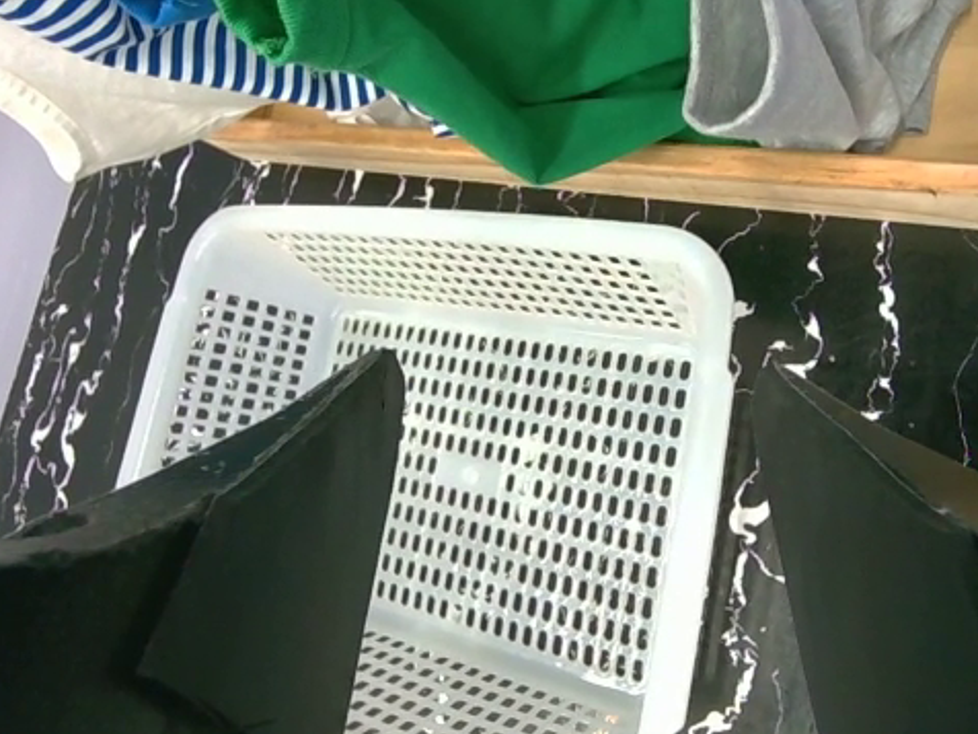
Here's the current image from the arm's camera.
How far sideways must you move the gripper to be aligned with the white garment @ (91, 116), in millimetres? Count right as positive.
-266

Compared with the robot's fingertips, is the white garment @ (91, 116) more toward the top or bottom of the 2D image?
top

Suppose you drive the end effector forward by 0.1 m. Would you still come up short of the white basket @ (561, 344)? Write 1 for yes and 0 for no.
1

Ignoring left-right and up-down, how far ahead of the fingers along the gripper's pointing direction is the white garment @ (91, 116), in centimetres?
27.3

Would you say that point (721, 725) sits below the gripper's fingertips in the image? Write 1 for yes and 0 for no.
1

